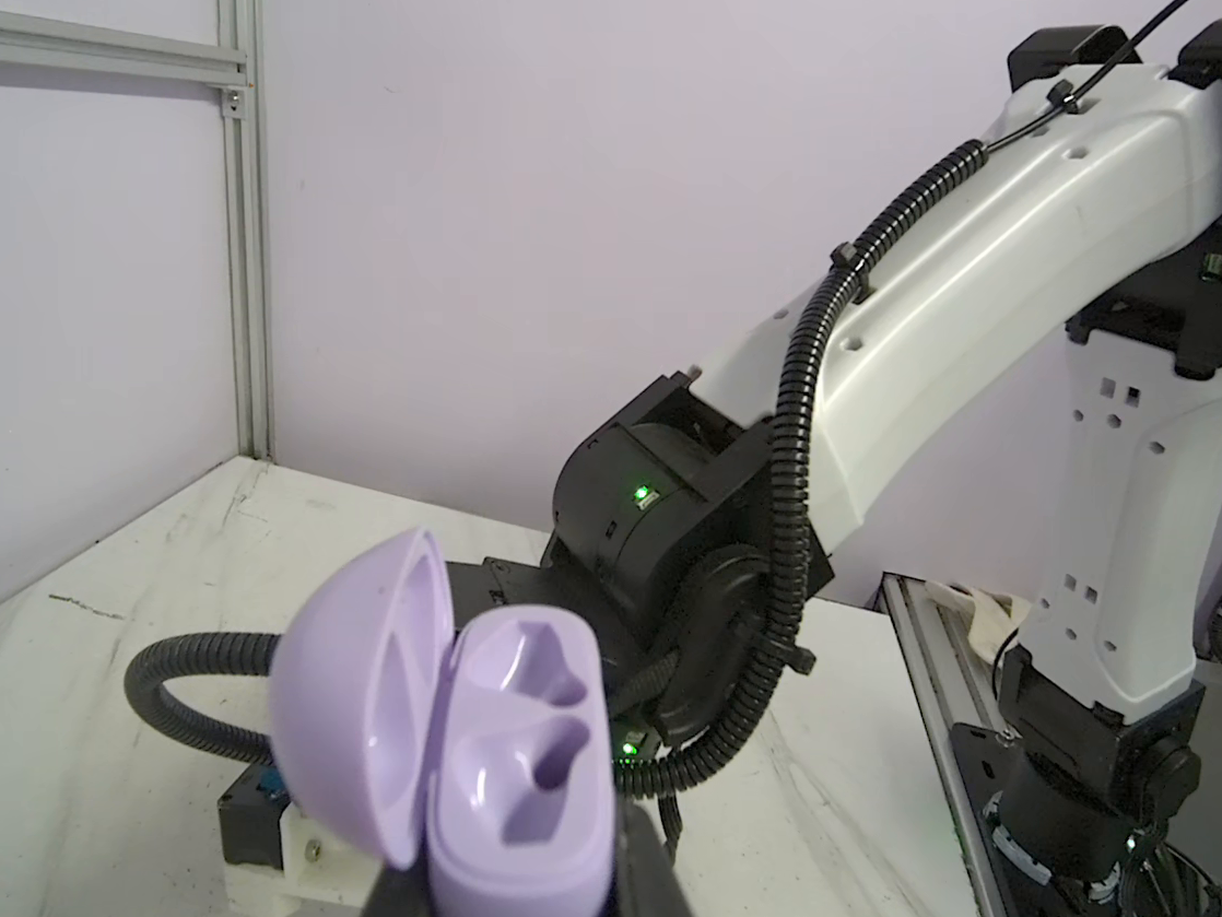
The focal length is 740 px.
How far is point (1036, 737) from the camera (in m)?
0.431
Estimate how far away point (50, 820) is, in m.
0.420
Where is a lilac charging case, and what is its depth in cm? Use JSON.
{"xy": [434, 736], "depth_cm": 8.5}
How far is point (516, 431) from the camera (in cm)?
81.7
